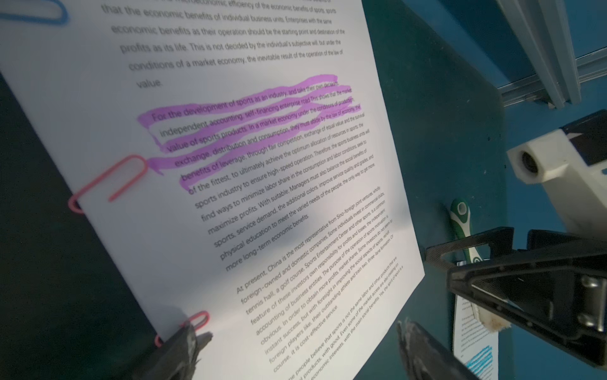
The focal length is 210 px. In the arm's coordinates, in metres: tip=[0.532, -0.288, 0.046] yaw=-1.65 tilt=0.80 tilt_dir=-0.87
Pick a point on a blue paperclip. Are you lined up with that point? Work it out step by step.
Blue paperclip: at (49, 22)
Going straight down, the gripper lands at: (265, 304)
Error right in the image ≈ -0.087 m
Error up in the image ≈ 0.111 m
Image right, in the arm's axes = (cos(yaw), sin(yaw)) = (cos(-1.65), sin(-1.65)) = (-0.079, -0.997)
Image up, in the arm's axes = (-sin(yaw), cos(yaw)) = (0.997, -0.079)
Move = error right * image right + error up * image up = -0.087 * (-0.079, -0.997) + 0.111 * (0.997, -0.079) = (0.118, 0.078) m
Goal = tip + move = (0.532, -0.288) + (0.118, 0.078) = (0.650, -0.210) m
Length of the move = sqrt(0.118^2 + 0.078^2) = 0.141 m
Lined up (within 0.02 m)? 0.141 >= 0.02, so no
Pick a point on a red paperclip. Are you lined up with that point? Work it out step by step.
Red paperclip: at (108, 172)
Going straight down, the gripper lands at: (265, 304)
Error right in the image ≈ -0.070 m
Error up in the image ≈ 0.063 m
Image right, in the arm's axes = (cos(yaw), sin(yaw)) = (cos(-1.65), sin(-1.65)) = (-0.079, -0.997)
Image up, in the arm's axes = (-sin(yaw), cos(yaw)) = (0.997, -0.079)
Move = error right * image right + error up * image up = -0.070 * (-0.079, -0.997) + 0.063 * (0.997, -0.079) = (0.068, 0.065) m
Goal = tip + move = (0.532, -0.288) + (0.068, 0.065) = (0.600, -0.223) m
Length of the move = sqrt(0.068^2 + 0.065^2) = 0.094 m
Lined up (within 0.02 m)? 0.094 >= 0.02, so no
